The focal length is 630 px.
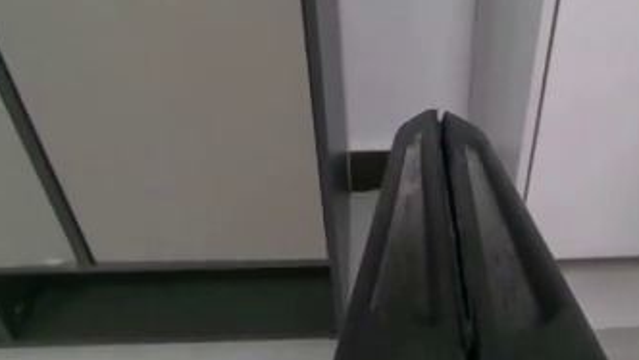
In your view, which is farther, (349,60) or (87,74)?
(349,60)

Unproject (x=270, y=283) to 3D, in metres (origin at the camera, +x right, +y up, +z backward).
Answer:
(-0.050, -0.110, -0.687)

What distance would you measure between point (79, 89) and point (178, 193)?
113mm

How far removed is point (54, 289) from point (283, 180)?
0.337 metres

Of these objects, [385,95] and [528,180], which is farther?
[385,95]

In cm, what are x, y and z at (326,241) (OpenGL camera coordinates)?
(0.7, -5.4, -56.9)

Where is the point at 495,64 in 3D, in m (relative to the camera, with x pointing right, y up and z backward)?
(0.163, 0.107, -0.568)

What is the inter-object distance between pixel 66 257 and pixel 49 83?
0.180 meters

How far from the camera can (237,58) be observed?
45.3 centimetres

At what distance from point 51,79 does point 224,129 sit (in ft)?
0.413

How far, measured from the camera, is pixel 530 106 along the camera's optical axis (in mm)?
461

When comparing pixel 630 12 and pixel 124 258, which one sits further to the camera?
pixel 124 258

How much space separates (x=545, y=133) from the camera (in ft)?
1.558

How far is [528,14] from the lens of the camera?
17.51 inches

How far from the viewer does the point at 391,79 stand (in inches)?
28.56

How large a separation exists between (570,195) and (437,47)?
0.837 feet

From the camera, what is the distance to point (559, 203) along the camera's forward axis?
52.2cm

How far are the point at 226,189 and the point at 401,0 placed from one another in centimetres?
29.0

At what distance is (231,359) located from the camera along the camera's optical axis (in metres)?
0.653

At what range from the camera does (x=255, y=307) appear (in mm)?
675

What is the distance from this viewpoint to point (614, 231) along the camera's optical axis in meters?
0.542
